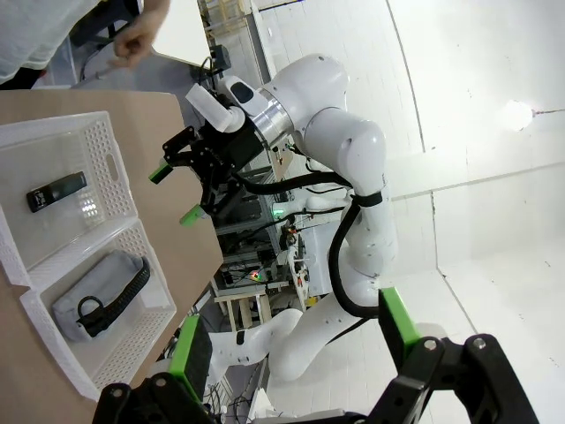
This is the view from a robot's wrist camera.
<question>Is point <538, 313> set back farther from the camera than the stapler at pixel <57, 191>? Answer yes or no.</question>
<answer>Yes.</answer>
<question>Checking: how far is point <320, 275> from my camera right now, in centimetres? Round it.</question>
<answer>270 centimetres.</answer>
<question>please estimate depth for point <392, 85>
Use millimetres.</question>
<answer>3641 millimetres.</answer>
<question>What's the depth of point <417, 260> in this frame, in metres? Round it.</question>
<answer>4.33 metres.</answer>
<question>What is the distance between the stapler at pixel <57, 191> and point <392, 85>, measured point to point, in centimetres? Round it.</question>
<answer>399 centimetres.</answer>
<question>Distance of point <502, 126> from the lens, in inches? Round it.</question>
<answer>137 inches.</answer>
